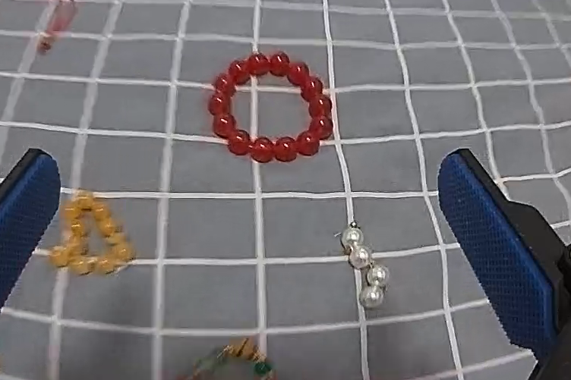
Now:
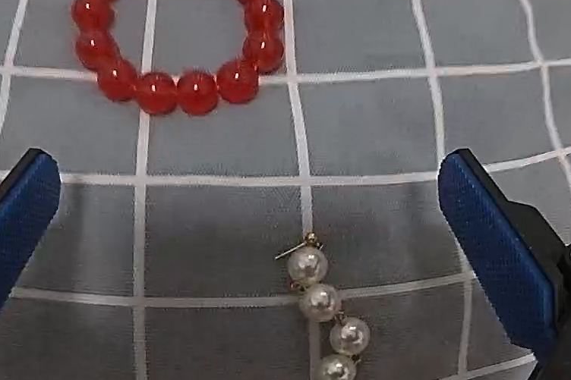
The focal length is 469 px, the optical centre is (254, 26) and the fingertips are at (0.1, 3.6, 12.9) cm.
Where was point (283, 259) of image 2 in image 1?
[339, 236]
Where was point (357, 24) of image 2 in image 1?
[373, 110]
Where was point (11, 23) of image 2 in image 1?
[167, 108]
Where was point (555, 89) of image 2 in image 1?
[495, 144]
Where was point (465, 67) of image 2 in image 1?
[436, 133]
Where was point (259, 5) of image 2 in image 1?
[317, 100]
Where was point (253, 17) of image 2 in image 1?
[314, 107]
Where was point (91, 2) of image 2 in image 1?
[220, 97]
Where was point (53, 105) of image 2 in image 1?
[201, 156]
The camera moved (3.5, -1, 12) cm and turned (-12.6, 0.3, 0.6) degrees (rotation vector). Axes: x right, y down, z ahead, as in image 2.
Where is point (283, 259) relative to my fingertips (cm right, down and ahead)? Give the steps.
In image 1: (339, 236)
Lens distortion: noticeable, but triangulation still works here
With the camera's turn undone = (339, 236) rotated by (12.6, -0.3, -0.6) degrees = (332, 121)
Parallax in y = 121 - 259 = -138 px
Pixels from centre = 121 - 26 = 95 px
Depth = (focal length * move down - pixels from centre * move ahead) / parallax = (469 * (-1) - 95 * 12) / (-138) = (-469 - 1140) / (-138) = -1609 / (-138) = 11.7 cm
Right of the camera ~ 0.8 cm
Down from the camera ~ 6.4 cm
Offset = (right, down, depth) - fingertips = (0.8, 6.4, 11.7) - (0.1, 3.6, 12.9) = (0.7, 2.8, -1.2) cm
Between the fingers? no
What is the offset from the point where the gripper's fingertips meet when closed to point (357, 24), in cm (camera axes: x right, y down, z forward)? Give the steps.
In image 1: (373, 110)
Lens distortion: too large to triangulate
Depth by eye ~ 16.4 cm
Right of the camera = (x - centre x) * depth / focal length = (357 - 254) * 16.4 / 469 = 3.6 cm
Down from the camera = (y - centre y) * depth / focal length = (24 - 26) * 16.4 / 469 = -0.1 cm
Offset = (right, down, depth) - fingertips = (3.6, -0.1, 16.4) - (0.1, 3.6, 12.9) = (3.5, -3.7, 3.5) cm
Between the fingers? no
